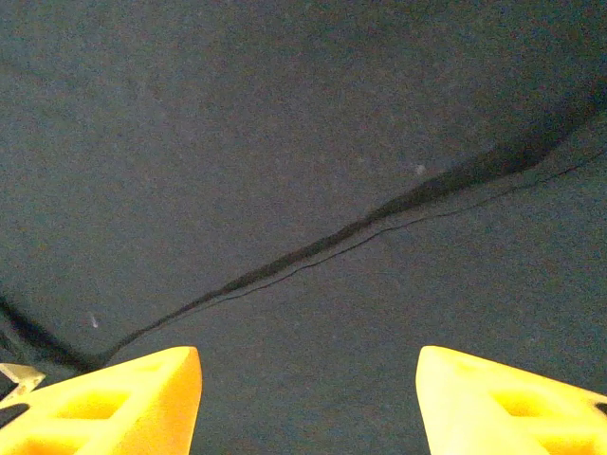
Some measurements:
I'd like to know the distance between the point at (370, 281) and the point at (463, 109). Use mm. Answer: 88
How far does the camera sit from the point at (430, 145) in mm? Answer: 151
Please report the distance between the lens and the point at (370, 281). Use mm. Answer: 184
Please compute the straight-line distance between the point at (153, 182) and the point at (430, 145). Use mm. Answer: 168
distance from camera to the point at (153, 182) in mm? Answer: 232
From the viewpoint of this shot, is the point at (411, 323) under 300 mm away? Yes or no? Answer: Yes.
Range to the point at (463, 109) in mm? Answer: 141
